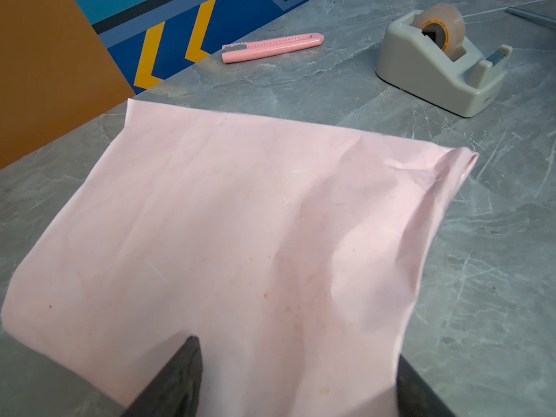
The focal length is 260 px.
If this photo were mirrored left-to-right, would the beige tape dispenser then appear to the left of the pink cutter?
yes

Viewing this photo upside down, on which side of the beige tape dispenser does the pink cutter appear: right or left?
right

